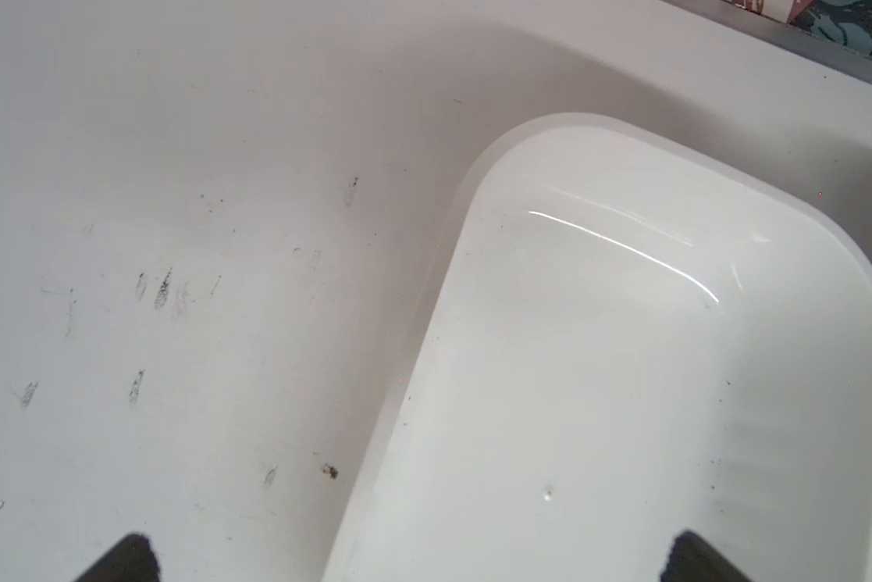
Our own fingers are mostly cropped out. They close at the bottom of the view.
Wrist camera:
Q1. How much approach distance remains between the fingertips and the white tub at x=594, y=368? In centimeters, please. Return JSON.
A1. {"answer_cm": 12.3}

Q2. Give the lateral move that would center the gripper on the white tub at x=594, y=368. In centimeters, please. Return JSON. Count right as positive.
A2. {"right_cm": 8.4}

